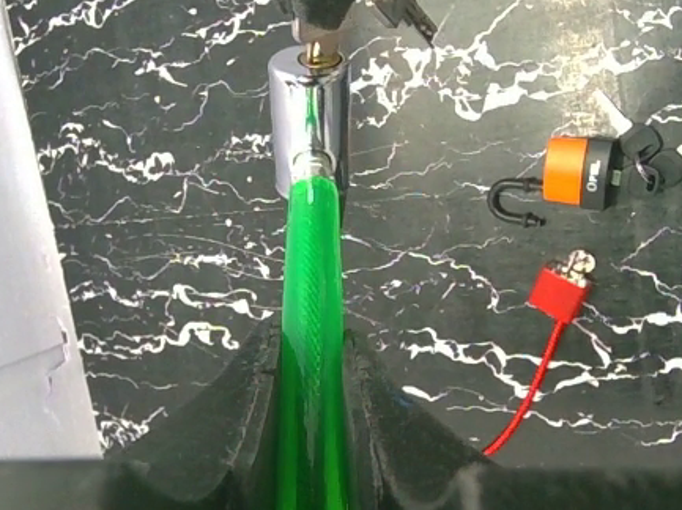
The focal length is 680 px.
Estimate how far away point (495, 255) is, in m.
0.50
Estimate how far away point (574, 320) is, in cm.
48.4
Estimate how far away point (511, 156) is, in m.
0.48
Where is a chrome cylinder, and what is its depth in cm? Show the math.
Location: (307, 90)
Edges: (272, 123), (346, 119)
Size in the image = √((346 − 272)² + (123 − 119)²) = 74 px
True size ≈ 1.9 cm
Distance = focal length × true size ÷ size in the image = 680 × 1.9 ÷ 74 = 17.5 cm
